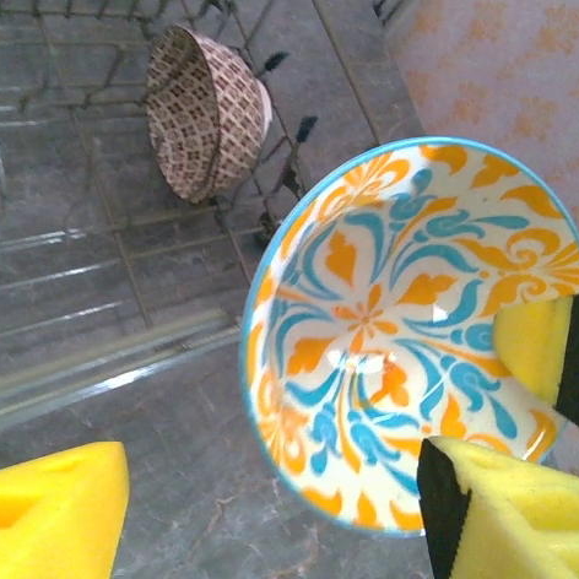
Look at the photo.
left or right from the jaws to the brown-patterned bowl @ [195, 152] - Left
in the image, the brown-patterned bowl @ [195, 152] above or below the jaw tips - Above
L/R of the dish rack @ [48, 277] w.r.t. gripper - Left
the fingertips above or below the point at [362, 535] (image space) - Above
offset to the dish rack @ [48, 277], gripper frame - 161 millimetres to the left, then 74 millimetres down, then 242 millimetres forward
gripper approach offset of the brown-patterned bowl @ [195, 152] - 328 millimetres
